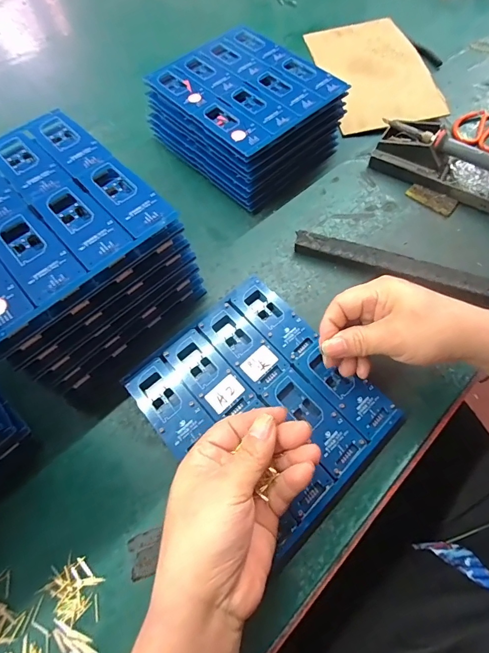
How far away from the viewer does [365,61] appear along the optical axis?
0.526 metres

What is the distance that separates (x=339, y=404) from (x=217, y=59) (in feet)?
1.411

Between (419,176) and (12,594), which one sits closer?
(12,594)

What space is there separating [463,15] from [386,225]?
21.08 inches

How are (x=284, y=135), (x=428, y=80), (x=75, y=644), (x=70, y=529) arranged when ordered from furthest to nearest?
(x=428, y=80)
(x=284, y=135)
(x=70, y=529)
(x=75, y=644)

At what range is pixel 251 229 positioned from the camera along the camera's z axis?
0.427 metres

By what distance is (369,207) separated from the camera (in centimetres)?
43.1

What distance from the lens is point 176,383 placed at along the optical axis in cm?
34.9

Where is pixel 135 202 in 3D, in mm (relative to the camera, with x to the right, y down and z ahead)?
(-88, -103, 305)

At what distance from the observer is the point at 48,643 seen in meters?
0.298

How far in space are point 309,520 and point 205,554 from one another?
106 millimetres

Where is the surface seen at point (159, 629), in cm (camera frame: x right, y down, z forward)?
(-4.3, 15.9, 22.2)

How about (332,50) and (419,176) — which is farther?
(332,50)

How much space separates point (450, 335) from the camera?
26.2cm

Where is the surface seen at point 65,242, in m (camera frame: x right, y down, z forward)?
(-0.135, -0.066, 0.291)

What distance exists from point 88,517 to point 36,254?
0.212 metres

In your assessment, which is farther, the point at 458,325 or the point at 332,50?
the point at 332,50

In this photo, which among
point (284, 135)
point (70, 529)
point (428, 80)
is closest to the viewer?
point (70, 529)

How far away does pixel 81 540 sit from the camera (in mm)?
322

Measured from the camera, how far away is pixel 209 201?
1.461ft

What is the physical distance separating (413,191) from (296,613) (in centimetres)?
42.9

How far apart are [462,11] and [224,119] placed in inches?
22.97

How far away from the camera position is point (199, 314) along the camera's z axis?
38.0 centimetres
